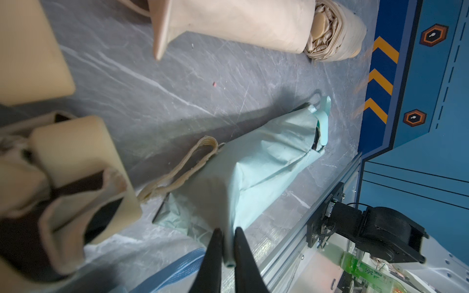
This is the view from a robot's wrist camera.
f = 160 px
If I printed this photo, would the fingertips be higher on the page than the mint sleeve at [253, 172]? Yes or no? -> No.
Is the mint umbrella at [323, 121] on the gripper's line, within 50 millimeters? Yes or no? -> No.
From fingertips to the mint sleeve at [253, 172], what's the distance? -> 46 millimeters.
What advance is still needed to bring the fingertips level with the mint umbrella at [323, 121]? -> 131 millimeters.
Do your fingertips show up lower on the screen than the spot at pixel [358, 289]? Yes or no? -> No.
